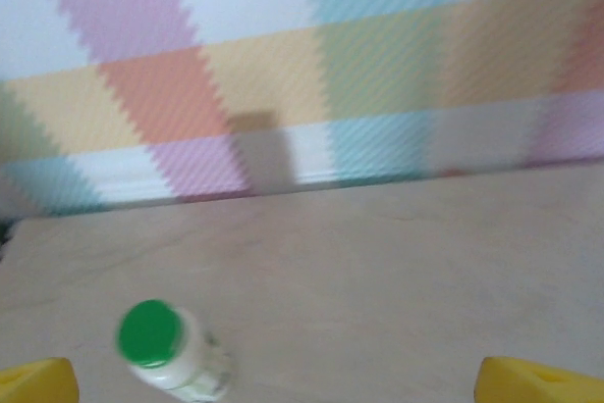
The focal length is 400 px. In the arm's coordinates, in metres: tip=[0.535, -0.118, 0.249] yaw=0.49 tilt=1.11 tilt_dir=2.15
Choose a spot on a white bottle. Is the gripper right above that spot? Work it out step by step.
White bottle: pixel (168, 351)
Where the gripper would land: below the picture
Offset right in the picture ≈ -0.084 m
Offset up in the picture ≈ 0.056 m
Picture right, in the arm's axes = (cos(yaw), sin(yaw)) = (cos(0.49), sin(0.49)) = (0.882, 0.471)
Picture up, in the arm's axes = (-sin(yaw), cos(yaw)) = (-0.471, 0.882)
Move = offset right × picture right + offset up × picture up = -0.084 × (0.882, 0.471) + 0.056 × (-0.471, 0.882) = (-0.100, 0.010) m
Target = tip + move = (0.535, -0.118) + (-0.100, 0.010) = (0.435, -0.108) m
Length of the move = √((-0.100)² + 0.010²) = 0.100 m
Lined up (within 0.02 m)? 0.100 ≥ 0.02, so no
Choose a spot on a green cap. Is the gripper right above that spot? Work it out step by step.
Green cap: pixel (150, 336)
Where the gripper would land: below the picture
Offset right in the picture ≈ -0.097 m
Offset up in the picture ≈ 0.065 m
Picture right, in the arm's axes = (cos(yaw), sin(yaw)) = (cos(0.49), sin(0.49)) = (0.882, 0.471)
Picture up, in the arm's axes = (-sin(yaw), cos(yaw)) = (-0.471, 0.882)
Move = offset right × picture right + offset up × picture up = -0.097 × (0.882, 0.471) + 0.065 × (-0.471, 0.882) = (-0.116, 0.012) m
Target = tip + move = (0.535, -0.118) + (-0.116, 0.012) = (0.419, -0.106) m
Length of the move = √((-0.116)² + 0.012²) = 0.117 m
Lined up (within 0.02 m)? 0.117 ≥ 0.02, so no
